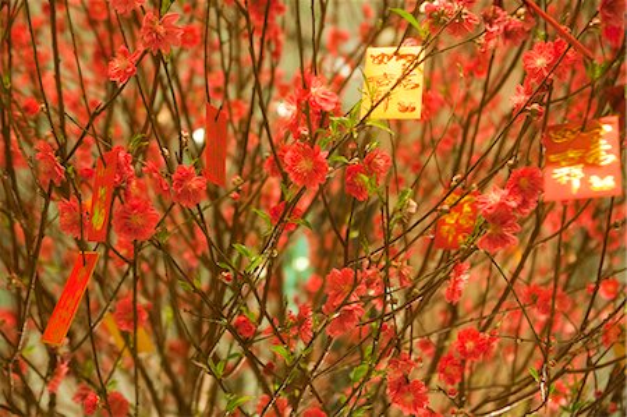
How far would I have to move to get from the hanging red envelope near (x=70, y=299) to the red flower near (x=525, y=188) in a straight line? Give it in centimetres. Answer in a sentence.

The hanging red envelope near (x=70, y=299) and the red flower near (x=525, y=188) are 46.3cm apart.

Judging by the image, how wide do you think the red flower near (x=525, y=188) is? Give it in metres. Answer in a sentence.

A grasp on the red flower near (x=525, y=188) requires a jaw opening of about 0.048m.

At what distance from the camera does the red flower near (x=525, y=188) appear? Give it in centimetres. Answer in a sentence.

Along the camera's viewing axis, the red flower near (x=525, y=188) is 125.9cm out.

